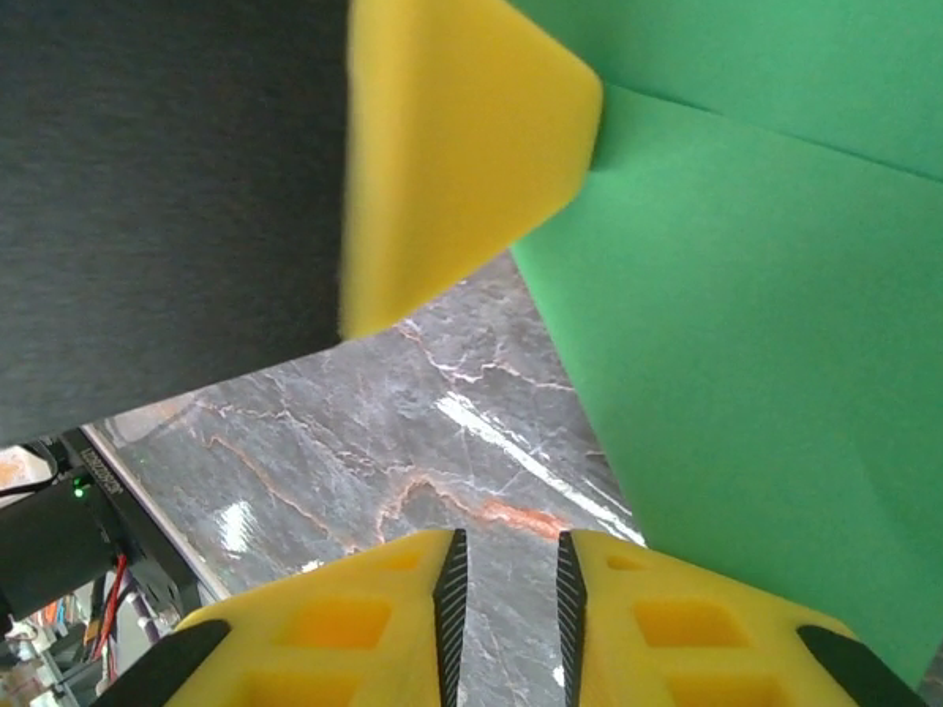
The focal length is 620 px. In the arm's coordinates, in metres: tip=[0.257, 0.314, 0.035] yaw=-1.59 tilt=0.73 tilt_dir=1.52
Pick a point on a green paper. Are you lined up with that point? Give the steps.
Green paper: at (777, 311)
Where the gripper would land, going straight down: (579, 499)
Offset right in the image ~ 0.025 m
Offset up in the image ~ 0.042 m
Image right, in the arm's axes = (cos(yaw), sin(yaw)) = (cos(-1.59), sin(-1.59)) = (-0.019, -1.000)
Image up, in the arm's axes = (-sin(yaw), cos(yaw)) = (1.000, -0.019)
Move = offset right * image right + offset up * image up = 0.025 * (-0.019, -1.000) + 0.042 * (1.000, -0.019) = (0.042, -0.026) m
New position = tip + move = (0.257, 0.314) + (0.042, -0.026) = (0.299, 0.288) m
Length of the move = sqrt(0.042**2 + (-0.026)**2) = 0.049 m
Lined up (within 0.02 m)? 0.049 >= 0.02, so no
